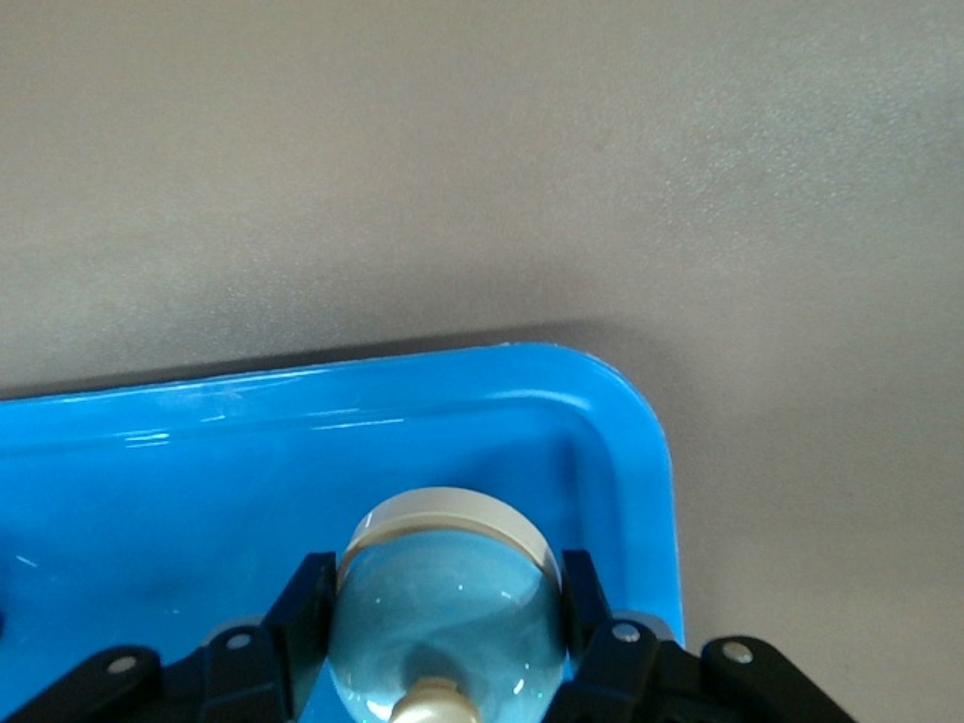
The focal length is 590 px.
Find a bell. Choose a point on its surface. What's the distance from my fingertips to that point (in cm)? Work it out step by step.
Where the fingertips would meet: pixel (447, 576), depth ≈ 16.4 cm
Bell: pixel (437, 625), depth ≈ 12.3 cm
Forward = object depth - fingertip depth = 12.3 - 16.4 = -4.1 cm
Right of the fingertips ≈ 0.1 cm
Down from the fingertips ≈ -0.4 cm
Total distance = √(forward² + right² + down²) = √((-4.1)² + 0.1² + (-0.4)²) = 4.1 cm
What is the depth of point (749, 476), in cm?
18.2
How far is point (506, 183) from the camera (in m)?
0.17
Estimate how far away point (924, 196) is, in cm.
16.0
